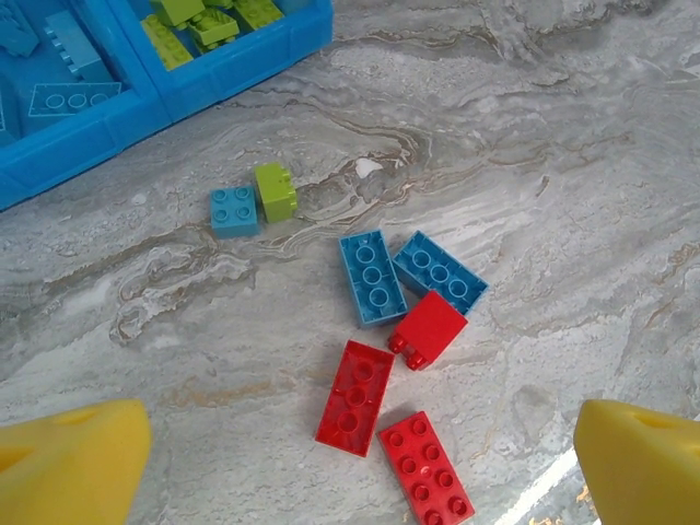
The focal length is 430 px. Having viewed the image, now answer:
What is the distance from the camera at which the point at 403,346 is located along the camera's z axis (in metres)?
0.275

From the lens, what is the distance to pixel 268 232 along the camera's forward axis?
1.066 ft

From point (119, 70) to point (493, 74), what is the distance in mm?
317

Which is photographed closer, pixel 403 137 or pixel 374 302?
pixel 374 302

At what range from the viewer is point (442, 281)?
0.295m

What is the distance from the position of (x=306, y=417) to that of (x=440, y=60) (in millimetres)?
337

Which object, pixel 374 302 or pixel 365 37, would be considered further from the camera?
pixel 365 37

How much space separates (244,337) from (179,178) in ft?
0.457

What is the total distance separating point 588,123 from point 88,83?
42.5 centimetres

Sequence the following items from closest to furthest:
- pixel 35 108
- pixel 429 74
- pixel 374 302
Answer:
pixel 374 302, pixel 35 108, pixel 429 74

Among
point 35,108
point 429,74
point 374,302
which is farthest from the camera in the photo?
point 429,74

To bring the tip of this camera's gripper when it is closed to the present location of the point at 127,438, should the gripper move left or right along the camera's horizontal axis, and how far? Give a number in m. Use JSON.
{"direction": "left", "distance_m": 0.047}

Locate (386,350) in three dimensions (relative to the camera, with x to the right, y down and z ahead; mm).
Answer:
(22, 60, 298)

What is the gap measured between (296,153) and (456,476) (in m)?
0.262

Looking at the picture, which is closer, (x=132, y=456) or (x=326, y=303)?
(x=132, y=456)

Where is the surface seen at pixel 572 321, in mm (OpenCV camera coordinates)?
(161, 43, 315)

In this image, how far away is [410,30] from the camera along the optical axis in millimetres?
417

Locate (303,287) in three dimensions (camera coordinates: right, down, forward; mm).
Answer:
(-37, 17, 310)

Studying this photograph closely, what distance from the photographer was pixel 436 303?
28.0 cm

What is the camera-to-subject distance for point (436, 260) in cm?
30.9

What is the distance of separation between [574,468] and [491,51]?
366 millimetres

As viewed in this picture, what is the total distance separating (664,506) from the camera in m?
0.067

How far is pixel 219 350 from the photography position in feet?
0.949

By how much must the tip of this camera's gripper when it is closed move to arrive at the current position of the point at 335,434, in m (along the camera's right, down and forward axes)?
(-0.013, 0.067, 0.162)

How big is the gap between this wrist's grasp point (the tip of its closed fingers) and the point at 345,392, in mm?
180

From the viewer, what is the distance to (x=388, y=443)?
257mm

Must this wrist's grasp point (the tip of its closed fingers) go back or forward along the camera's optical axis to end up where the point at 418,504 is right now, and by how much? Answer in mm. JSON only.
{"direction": "forward", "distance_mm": 153}
